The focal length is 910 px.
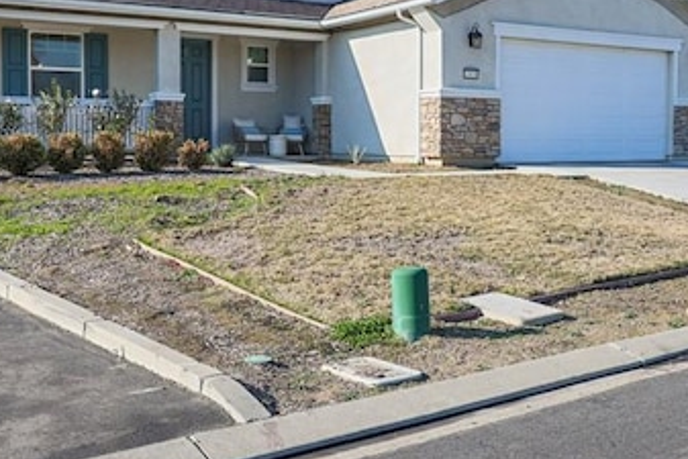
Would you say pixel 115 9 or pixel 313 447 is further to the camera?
pixel 115 9

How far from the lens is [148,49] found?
20706 millimetres

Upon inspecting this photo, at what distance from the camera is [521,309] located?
775cm

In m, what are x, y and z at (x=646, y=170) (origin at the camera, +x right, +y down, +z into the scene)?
(6.08, -1.18, 17.84)

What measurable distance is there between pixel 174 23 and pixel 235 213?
28.0 ft

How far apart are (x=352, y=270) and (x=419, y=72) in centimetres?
967

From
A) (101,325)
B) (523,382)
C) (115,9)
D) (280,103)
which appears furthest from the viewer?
(280,103)

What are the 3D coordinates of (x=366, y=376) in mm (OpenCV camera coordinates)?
(156, 976, 6165)

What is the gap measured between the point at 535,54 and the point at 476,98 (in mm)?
2062

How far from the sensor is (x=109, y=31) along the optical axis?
20.4 metres

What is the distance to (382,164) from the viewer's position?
59.6 ft

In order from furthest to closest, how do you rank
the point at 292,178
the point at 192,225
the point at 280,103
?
the point at 280,103, the point at 292,178, the point at 192,225

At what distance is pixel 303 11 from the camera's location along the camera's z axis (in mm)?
20701

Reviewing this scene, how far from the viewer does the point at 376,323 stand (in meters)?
7.34

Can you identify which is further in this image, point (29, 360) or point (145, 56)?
point (145, 56)

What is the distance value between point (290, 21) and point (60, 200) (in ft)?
29.5

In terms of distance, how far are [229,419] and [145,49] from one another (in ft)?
54.1

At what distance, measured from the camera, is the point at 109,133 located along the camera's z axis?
610 inches

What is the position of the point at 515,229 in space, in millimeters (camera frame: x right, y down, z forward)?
(2073, 2, 10891)

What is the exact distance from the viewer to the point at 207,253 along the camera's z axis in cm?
982

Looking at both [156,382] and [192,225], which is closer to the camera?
[156,382]

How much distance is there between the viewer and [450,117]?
57.0ft

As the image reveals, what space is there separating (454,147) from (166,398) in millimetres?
12318
